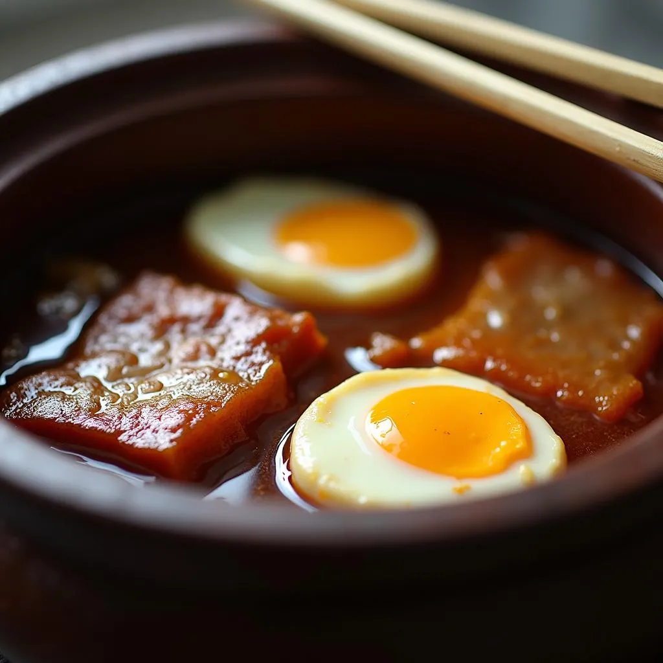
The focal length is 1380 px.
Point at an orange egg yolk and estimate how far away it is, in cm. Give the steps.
Location: (449, 430)
Edge pixels: (367, 418), (530, 443)
Size in pixels = sqrt((530 - 367)^2 + (443 - 418)^2) = 165 px
Physical size: about 3.9 cm
Depth = focal length * physical size / size in pixels = 1380 * 3.9 / 165 = 32.6 cm
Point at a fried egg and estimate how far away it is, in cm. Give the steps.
Location: (419, 441)
Edge pixels: (292, 445), (560, 439)
Size in pixels = sqrt((560 - 292)^2 + (445 - 439)^2) = 268 px
Physical size: about 6.4 cm
Depth = focal length * physical size / size in pixels = 1380 * 6.4 / 268 = 33.0 cm
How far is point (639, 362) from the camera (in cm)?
36.7
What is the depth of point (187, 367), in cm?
35.2
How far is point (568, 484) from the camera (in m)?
0.271
